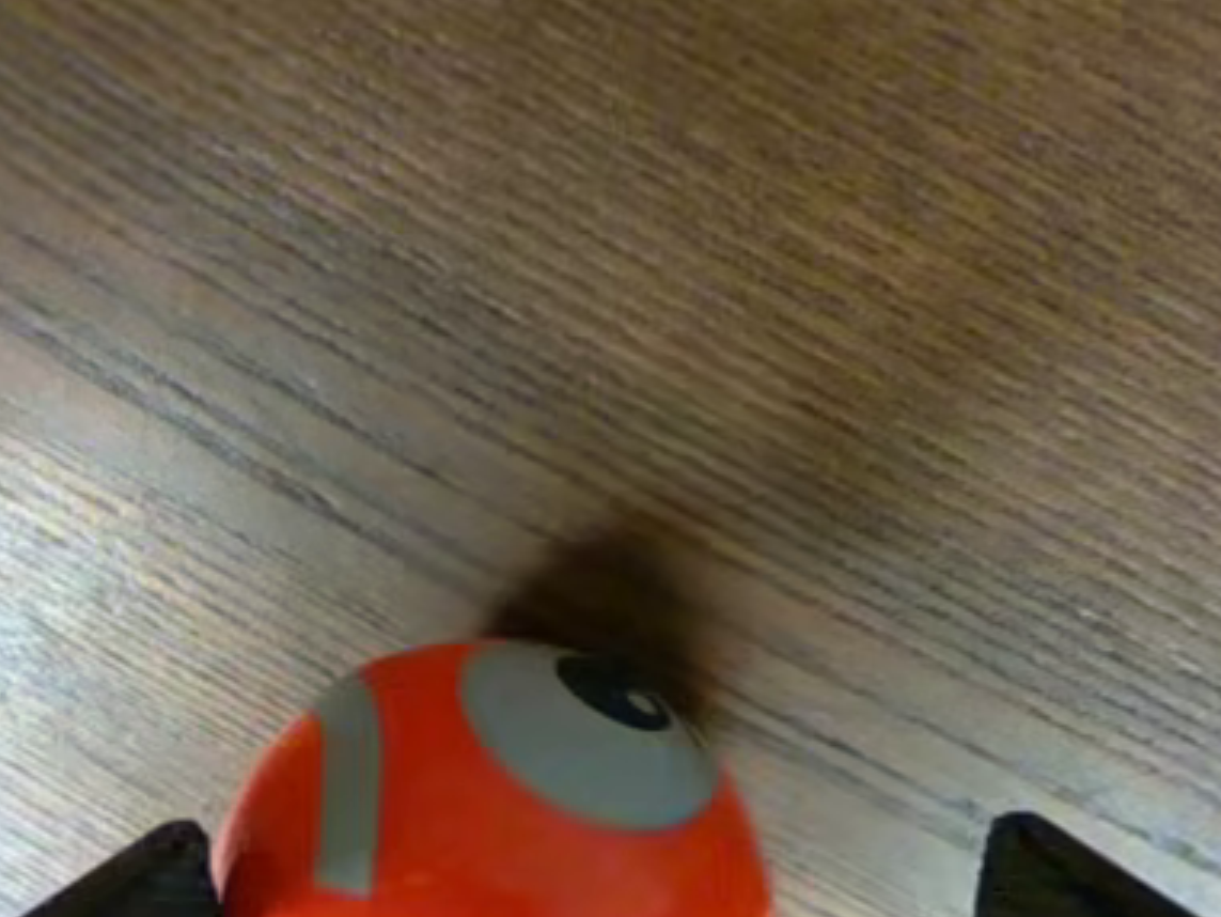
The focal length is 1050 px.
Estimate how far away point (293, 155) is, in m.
0.123
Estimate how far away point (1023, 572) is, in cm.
12.2
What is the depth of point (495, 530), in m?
0.132
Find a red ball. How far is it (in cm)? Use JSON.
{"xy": [491, 873], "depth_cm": 8.5}
